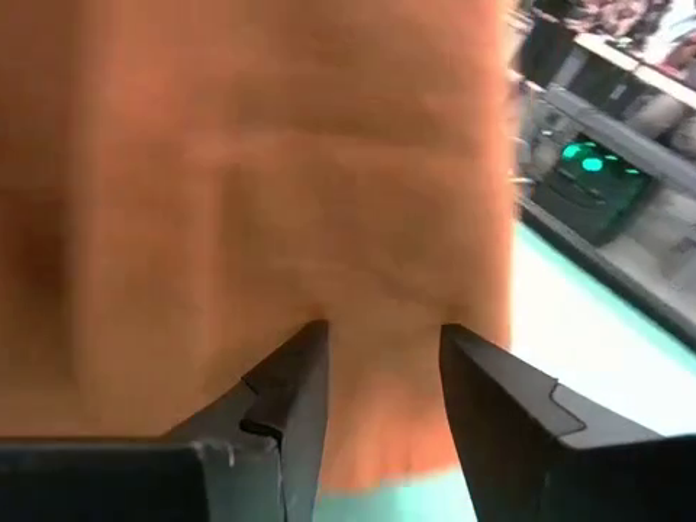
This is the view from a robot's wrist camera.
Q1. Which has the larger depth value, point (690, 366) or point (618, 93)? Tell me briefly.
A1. Point (618, 93) is more distant.

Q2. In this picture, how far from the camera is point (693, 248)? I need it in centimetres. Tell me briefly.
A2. 257.6 centimeters.

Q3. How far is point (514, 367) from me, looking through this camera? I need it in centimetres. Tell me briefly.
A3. Point (514, 367) sits about 8.0 centimeters away.

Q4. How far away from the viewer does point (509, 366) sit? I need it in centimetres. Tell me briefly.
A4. Around 8.0 centimeters.

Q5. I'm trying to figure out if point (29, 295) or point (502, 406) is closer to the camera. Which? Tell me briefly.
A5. Going with point (502, 406).

